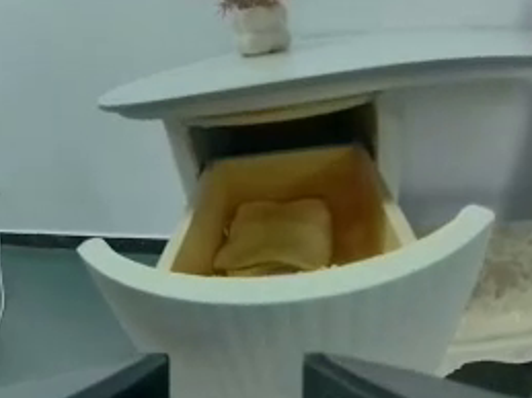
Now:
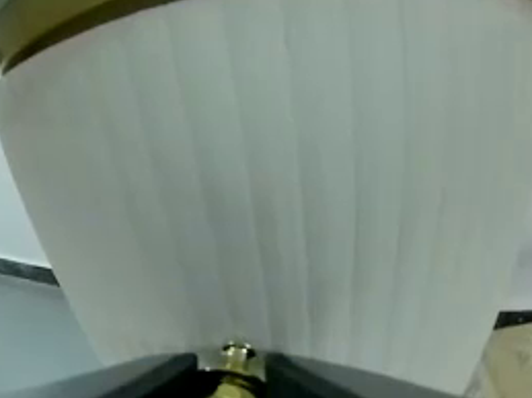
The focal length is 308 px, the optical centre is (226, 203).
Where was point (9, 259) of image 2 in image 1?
[45, 234]
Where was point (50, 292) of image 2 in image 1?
hidden
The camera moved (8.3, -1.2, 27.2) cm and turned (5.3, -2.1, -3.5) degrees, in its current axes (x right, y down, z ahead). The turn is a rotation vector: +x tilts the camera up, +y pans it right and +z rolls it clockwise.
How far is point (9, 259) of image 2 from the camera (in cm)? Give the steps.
In image 1: (45, 234)
Lens distortion: too large to triangulate
Estimated depth ≈ 123.2 cm
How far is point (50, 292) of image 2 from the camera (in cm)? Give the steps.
In image 1: hidden, so can't triangulate
Estimated depth ≈ 111.1 cm
